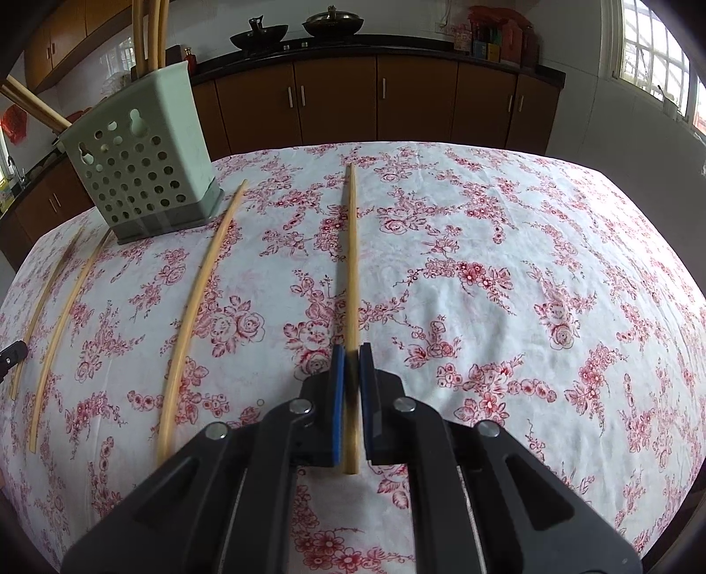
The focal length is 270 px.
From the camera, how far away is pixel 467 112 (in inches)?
44.76

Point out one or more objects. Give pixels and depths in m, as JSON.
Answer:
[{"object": "loose chopstick", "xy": [193, 308], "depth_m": 0.151}]

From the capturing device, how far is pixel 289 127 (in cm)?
114.4

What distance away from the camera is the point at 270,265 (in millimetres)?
175

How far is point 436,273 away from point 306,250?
8.7cm

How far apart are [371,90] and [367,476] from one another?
1398 mm

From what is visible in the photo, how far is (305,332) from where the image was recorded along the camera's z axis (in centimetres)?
14.2

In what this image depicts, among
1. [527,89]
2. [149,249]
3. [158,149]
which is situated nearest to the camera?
[158,149]

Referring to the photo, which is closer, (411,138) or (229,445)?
(229,445)

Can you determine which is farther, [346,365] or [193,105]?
[193,105]

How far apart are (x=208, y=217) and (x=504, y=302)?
0.795 ft

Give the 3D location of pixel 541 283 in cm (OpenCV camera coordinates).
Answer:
(13.4, -0.3, 15.8)

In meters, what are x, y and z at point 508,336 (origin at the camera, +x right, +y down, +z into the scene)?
(0.089, 0.027, 0.134)

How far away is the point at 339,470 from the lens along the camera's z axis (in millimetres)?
97

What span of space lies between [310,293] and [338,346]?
0.050 m

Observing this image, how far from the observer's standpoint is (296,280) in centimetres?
16.6

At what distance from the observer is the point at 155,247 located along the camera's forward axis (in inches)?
7.82

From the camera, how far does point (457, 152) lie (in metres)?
0.301
